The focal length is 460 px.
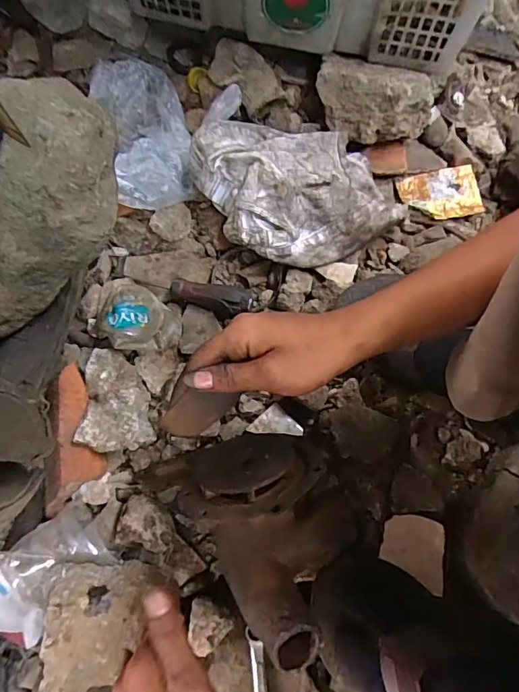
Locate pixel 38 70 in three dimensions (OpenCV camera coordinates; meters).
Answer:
(-0.303, -0.377, 0.635)

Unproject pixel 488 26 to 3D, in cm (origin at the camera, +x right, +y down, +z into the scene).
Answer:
(31.3, -43.6, 63.4)

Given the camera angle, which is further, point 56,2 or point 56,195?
point 56,2

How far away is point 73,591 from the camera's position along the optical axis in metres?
0.41

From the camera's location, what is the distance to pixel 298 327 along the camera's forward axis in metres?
0.33

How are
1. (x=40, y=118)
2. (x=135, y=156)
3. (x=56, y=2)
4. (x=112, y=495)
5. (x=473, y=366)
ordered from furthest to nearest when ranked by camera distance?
(x=56, y=2), (x=135, y=156), (x=112, y=495), (x=40, y=118), (x=473, y=366)

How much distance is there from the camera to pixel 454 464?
50.2cm

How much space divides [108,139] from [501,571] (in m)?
0.52

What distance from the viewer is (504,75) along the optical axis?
64.3 cm

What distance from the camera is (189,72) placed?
63.4 centimetres

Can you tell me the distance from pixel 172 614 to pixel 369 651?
19.9cm

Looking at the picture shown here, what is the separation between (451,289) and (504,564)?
265 millimetres

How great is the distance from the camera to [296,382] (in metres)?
0.33

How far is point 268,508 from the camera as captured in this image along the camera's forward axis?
0.38 metres

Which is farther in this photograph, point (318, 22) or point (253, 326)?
point (318, 22)

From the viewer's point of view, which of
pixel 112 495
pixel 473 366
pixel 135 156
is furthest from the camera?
pixel 135 156

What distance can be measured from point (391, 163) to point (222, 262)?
10.02 inches

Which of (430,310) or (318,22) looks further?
(318,22)

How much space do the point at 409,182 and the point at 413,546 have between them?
0.44 meters

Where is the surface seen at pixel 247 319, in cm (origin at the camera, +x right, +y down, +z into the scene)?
(-0.8, -1.9, 33.4)

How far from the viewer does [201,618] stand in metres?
0.42

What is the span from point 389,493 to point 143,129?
1.731ft

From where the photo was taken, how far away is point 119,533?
43.5cm
